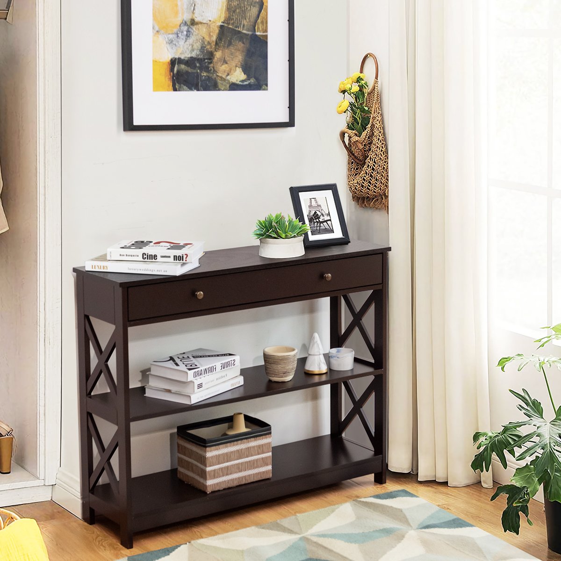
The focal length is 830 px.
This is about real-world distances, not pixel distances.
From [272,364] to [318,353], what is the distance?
21 cm

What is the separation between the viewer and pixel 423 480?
3.14m

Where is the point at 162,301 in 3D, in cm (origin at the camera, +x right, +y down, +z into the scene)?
(-36, 6, 257)

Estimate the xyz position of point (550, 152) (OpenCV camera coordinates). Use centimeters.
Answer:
(91, -43, 282)

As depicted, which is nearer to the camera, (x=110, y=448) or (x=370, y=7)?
(x=110, y=448)

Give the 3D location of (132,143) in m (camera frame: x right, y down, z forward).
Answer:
(-0.50, -0.46, 2.82)

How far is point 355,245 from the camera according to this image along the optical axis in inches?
122

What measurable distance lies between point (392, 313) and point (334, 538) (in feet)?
2.93

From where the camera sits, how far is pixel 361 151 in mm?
3182

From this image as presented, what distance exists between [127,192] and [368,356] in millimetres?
1218

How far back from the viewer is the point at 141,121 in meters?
2.81

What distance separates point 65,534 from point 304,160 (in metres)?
1.59

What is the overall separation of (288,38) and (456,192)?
84cm

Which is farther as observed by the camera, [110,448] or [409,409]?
[409,409]

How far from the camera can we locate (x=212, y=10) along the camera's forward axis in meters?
2.89

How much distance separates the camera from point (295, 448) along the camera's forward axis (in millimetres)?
3238

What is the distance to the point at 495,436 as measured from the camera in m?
2.59

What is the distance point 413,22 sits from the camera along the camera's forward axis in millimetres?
3035

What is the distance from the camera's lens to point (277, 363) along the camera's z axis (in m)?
2.93

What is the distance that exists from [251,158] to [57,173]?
0.72m
